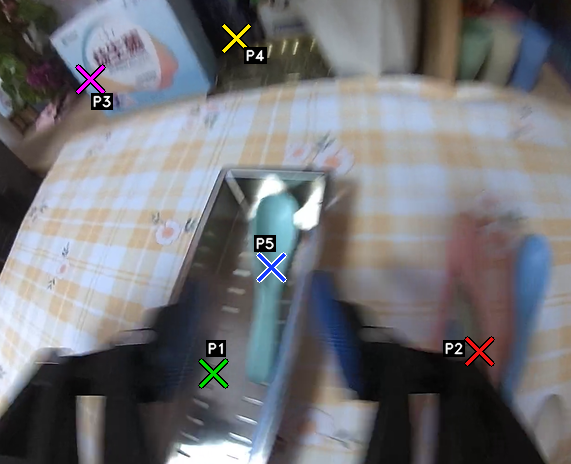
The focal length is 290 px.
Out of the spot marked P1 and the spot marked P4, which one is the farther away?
The spot marked P4

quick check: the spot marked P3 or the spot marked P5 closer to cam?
The spot marked P5

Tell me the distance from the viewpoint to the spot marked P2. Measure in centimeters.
About 15.8 cm

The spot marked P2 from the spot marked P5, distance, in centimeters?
About 17.3 cm

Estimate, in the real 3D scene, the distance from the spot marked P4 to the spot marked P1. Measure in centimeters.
About 56.0 cm

